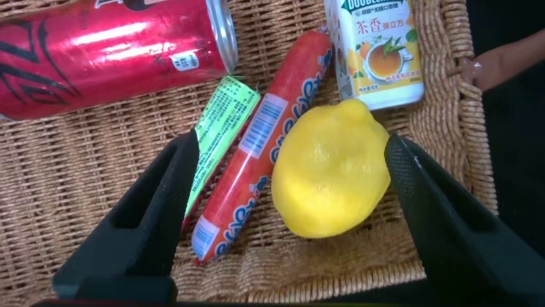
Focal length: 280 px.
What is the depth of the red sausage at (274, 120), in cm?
18.3
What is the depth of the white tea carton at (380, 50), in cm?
16.0
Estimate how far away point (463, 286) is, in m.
0.075
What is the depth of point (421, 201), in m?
0.096
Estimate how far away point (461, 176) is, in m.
0.154
